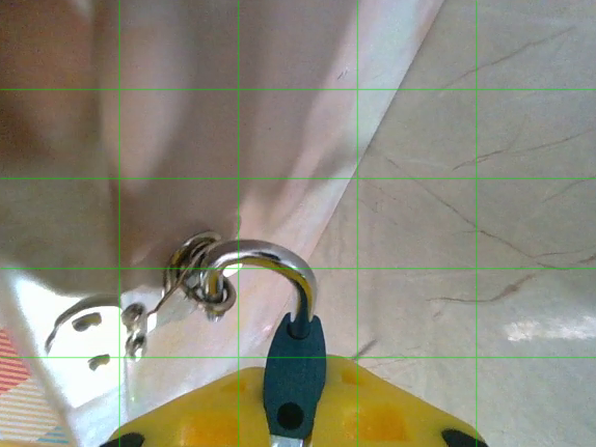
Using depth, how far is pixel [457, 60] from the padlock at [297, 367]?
2.7 inches

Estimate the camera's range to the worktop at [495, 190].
3.5 inches

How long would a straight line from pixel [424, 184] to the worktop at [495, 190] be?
0.7 inches

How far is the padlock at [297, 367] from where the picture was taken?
3.1 inches

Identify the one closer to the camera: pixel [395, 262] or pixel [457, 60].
Pixel [457, 60]

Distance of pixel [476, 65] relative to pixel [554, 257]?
1.7 inches

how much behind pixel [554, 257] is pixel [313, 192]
1.3 inches

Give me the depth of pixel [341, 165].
4.4 inches

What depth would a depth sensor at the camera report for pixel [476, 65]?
3.2 inches

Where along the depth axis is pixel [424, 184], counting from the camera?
3.9 inches

